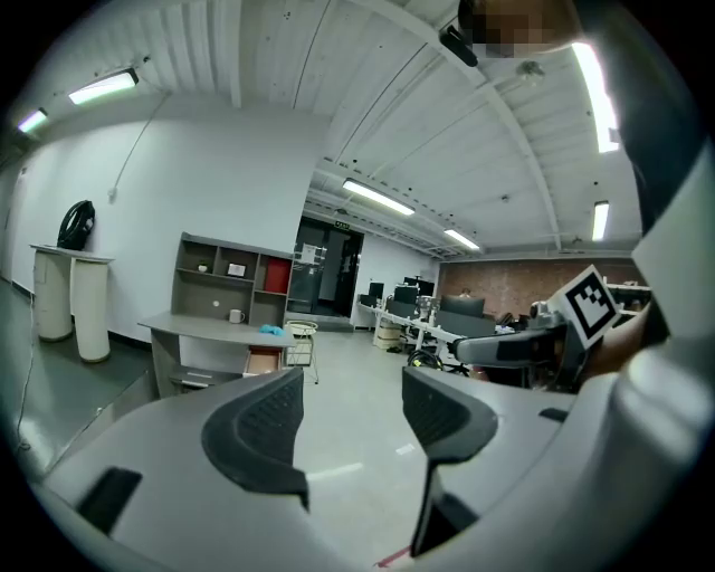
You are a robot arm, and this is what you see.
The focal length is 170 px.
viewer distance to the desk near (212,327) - 0.90m
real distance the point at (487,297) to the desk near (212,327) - 5.45m
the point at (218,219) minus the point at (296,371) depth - 1.00m
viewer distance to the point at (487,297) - 3.95m
